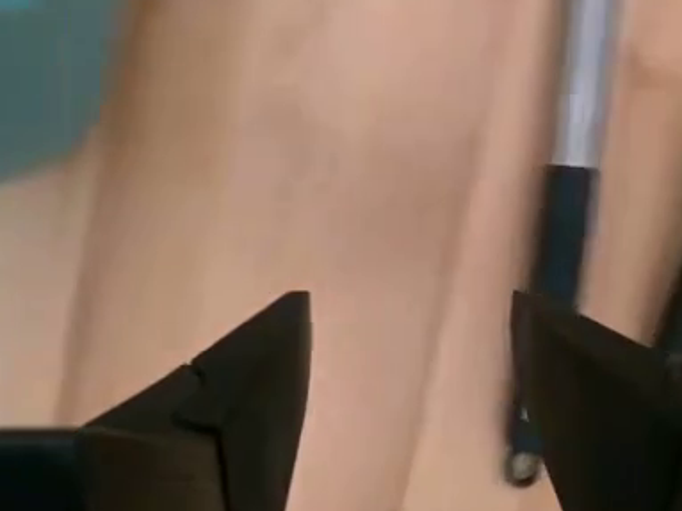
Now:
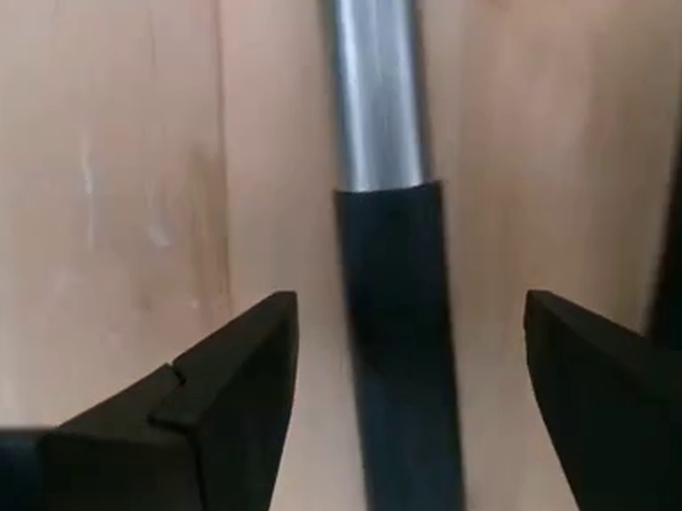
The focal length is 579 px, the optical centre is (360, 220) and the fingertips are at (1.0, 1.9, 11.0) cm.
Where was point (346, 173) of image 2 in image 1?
[554, 153]
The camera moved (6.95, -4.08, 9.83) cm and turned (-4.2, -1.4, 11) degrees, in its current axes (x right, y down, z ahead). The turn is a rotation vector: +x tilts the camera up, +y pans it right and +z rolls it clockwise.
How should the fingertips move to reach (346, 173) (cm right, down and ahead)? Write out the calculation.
Same point in image 1: (554, 153)
Lens distortion: small
With the camera's turn undone = (554, 153) rotated by (4.2, 1.4, -11) degrees = (552, 71)
Disparity in x = 552 − 346 = 206 px
Pixels from centre = 552 − 360 = 192 px
Depth = (focal length × move right − pixels from centre × move ahead) / disparity = (579 × 6.95 − 192 × 9.83) / 206 = (4024.05 − 1887.36) / 206 = 2136.69 / 206 = 10.4 cm
Right of the camera = (x − centre x) × depth / focal length = (346 − 360) × 10.4 / 579 = -0.3 cm
Down from the camera = (y − centre y) × depth / focal length = (173 − 220) × 10.4 / 579 = -0.8 cm
From the fingertips = (right, down, depth) − fingertips = (-0.3, -0.8, 10.4) − (1.0, 1.9, 11.0) = (-1.3, -2.7, -0.6) cm
Is that point where the fingertips would close? no
